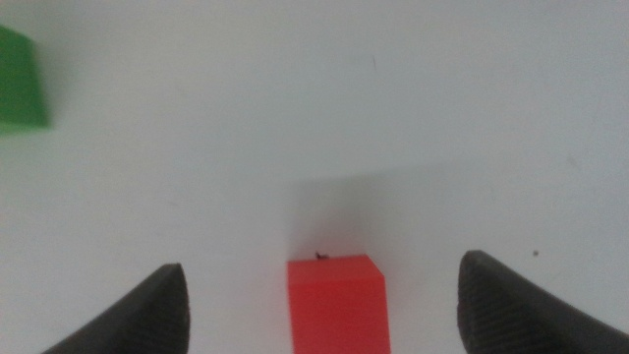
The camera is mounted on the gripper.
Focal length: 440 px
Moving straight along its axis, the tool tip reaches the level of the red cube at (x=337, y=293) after 0.08 metres.
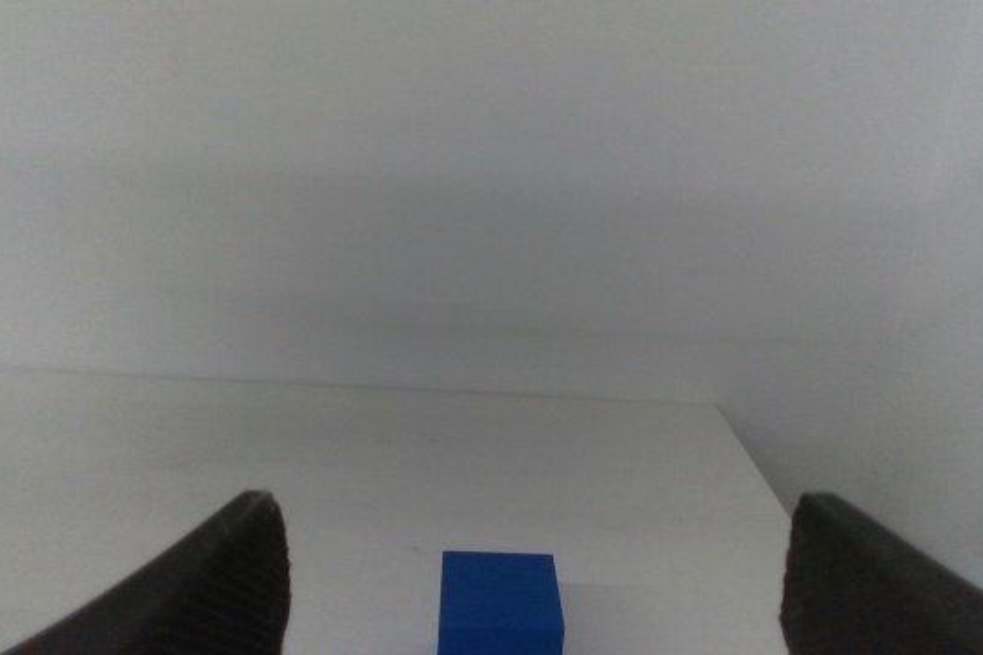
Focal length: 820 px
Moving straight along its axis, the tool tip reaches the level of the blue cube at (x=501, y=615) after 0.17 metres.
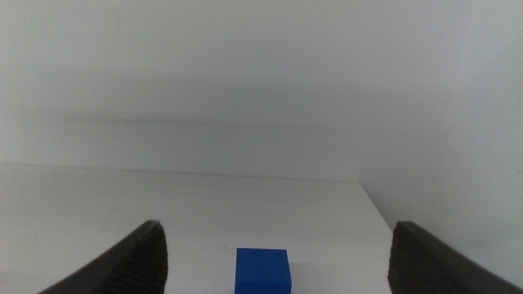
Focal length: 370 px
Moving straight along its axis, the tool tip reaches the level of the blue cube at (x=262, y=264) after 0.19 metres.
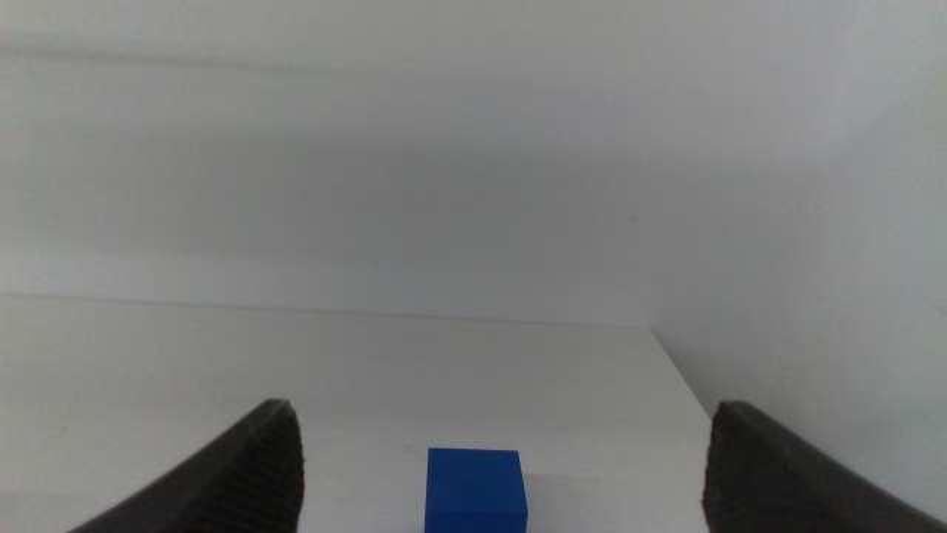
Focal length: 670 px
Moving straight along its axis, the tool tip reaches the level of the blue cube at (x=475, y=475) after 0.19 metres.
